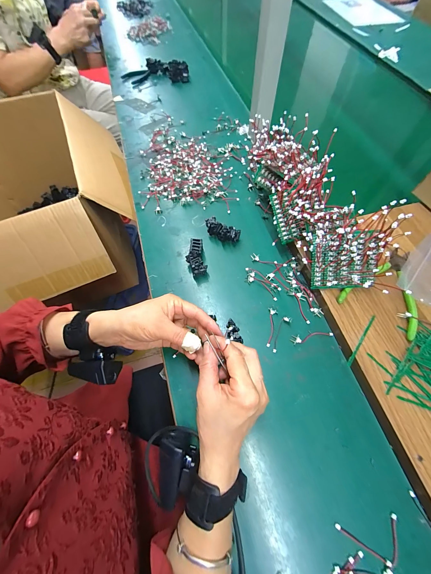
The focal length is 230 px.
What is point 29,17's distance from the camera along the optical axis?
0.709 m

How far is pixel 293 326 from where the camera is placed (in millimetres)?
356

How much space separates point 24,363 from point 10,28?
3.348 feet

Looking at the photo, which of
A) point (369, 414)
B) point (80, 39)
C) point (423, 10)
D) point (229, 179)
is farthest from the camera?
point (423, 10)

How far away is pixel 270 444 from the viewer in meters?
0.297

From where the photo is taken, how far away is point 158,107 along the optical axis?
64.6 cm

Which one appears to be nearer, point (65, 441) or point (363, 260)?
point (65, 441)

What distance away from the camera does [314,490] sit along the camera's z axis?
27.4cm

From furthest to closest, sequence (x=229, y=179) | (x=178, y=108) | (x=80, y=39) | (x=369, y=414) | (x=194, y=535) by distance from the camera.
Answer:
1. (x=80, y=39)
2. (x=178, y=108)
3. (x=229, y=179)
4. (x=369, y=414)
5. (x=194, y=535)

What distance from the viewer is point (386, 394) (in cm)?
29.0

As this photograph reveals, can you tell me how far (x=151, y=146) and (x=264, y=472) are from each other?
673 mm

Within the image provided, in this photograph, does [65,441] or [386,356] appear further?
[386,356]

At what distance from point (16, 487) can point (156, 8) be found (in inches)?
60.55

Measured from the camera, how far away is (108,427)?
281 millimetres

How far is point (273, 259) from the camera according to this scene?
410 mm

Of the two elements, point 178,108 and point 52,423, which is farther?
point 178,108

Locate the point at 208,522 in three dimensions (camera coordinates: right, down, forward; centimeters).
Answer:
(-0.6, 21.7, 21.4)

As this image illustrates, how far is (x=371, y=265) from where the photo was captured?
32.5 cm

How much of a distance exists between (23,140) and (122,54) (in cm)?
46.5

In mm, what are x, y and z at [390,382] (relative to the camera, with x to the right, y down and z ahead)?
(223, 121, 295)

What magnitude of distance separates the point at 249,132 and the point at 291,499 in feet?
2.274

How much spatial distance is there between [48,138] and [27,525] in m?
0.994

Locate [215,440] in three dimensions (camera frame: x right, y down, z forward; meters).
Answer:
(0.000, 0.145, 0.219)
